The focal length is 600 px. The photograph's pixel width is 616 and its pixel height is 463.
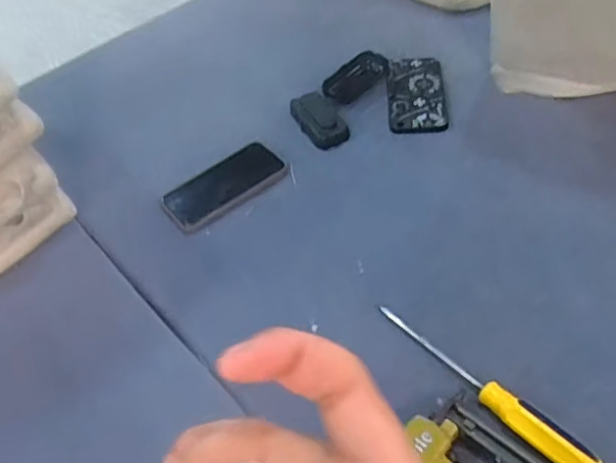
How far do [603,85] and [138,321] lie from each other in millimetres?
696

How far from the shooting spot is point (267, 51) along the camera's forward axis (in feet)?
3.209

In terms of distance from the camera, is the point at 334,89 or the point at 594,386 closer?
the point at 594,386

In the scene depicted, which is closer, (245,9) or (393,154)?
(393,154)

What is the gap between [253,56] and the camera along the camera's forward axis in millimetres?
964

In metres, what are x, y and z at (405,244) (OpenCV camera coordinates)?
(0.111, 0.015, 0.688)

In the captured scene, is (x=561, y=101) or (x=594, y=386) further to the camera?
(x=561, y=101)

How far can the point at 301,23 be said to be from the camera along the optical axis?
3.525ft

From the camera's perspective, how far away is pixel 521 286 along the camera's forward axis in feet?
2.062

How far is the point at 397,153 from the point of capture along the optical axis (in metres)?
0.800

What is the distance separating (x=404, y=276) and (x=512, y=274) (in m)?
0.113

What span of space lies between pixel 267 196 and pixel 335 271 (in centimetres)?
15.6

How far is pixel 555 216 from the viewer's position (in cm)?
68.6

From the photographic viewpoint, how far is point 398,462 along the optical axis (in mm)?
192

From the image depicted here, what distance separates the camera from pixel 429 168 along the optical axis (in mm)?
765

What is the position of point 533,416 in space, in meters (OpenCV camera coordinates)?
(0.200, 0.164, 0.536)

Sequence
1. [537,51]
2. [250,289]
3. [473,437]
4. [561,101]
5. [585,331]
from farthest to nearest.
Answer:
[561,101], [537,51], [250,289], [585,331], [473,437]

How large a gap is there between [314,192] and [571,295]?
326 mm

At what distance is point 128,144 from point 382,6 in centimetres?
53.5

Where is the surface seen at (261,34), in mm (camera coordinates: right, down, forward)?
(-80, -336, 1033)

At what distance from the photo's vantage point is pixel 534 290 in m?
0.623

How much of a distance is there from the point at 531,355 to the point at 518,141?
31.4 cm

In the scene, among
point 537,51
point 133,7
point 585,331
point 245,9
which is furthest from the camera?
point 133,7
